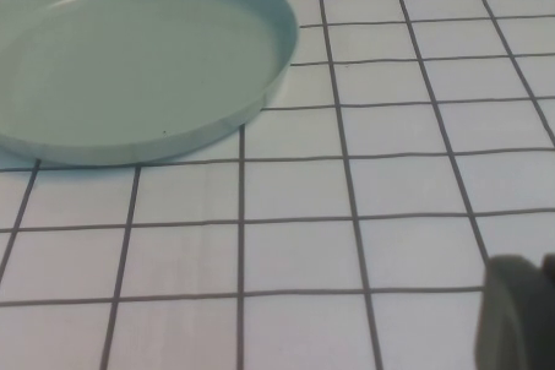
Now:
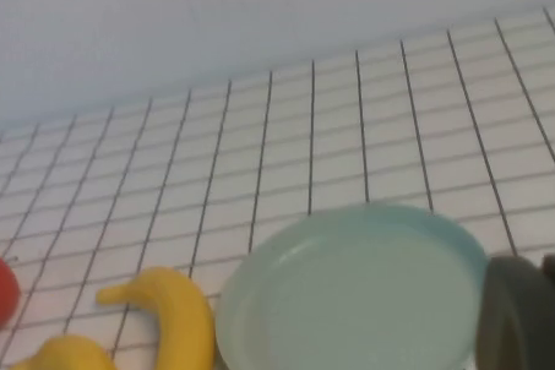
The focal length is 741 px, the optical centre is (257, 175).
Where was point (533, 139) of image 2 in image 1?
out of view
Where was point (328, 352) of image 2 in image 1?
[86, 101]
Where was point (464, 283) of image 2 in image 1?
[265, 49]
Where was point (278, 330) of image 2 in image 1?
[29, 76]
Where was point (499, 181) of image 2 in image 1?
out of view
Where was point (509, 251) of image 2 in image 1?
[320, 25]
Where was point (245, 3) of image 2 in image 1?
out of view
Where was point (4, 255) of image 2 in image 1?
out of view
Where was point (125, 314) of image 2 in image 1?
out of view
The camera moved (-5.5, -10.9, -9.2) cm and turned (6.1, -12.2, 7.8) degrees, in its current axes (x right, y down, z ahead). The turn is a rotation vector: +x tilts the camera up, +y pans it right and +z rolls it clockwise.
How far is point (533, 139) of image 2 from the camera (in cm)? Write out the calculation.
Match in image 1: out of view, so can't triangulate
Estimated depth ~ 63.6 cm
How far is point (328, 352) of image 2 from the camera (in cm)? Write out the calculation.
Match in image 1: (86, 101)
Lens distortion: small
Without the rotation = (86, 101) rotated by (-6.1, 12.2, -7.8) degrees = (244, 194)
Disparity in y = 194 - 352 = -158 px
Pixels from centre = 194 - 175 = 19 px
Depth = (focal length * move down - pixels from centre * move ahead) / disparity = (741 * (-10.9) - 19 * (-9.2)) / (-158) = (-8076.9 - (-174.8)) / (-158) = -7902.1 / (-158) = 50.0 cm
